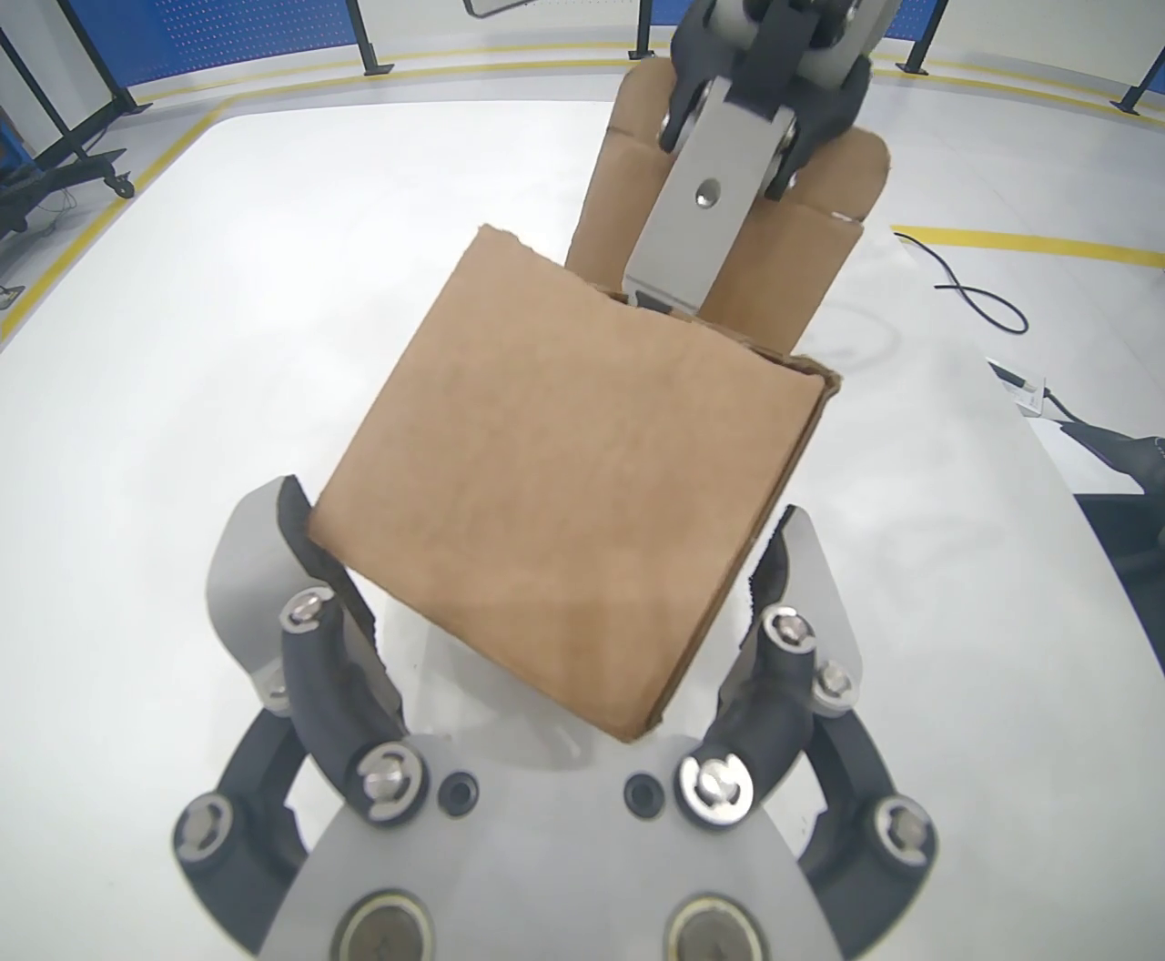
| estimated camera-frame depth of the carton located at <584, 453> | 9.5 centimeters |
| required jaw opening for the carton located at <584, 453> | 8.9 centimeters |
